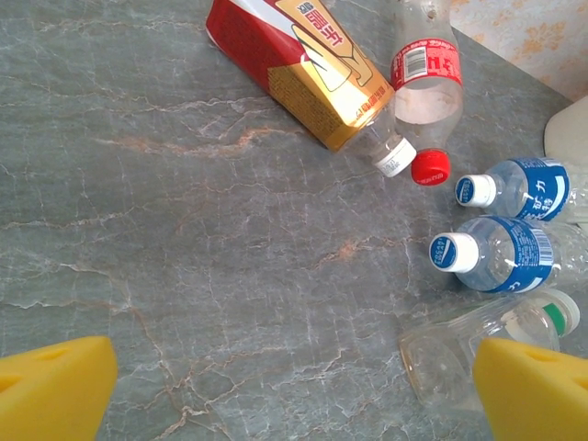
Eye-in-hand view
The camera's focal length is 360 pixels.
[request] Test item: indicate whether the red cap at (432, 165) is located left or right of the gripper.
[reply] right
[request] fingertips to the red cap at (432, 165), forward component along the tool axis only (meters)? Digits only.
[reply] 0.210
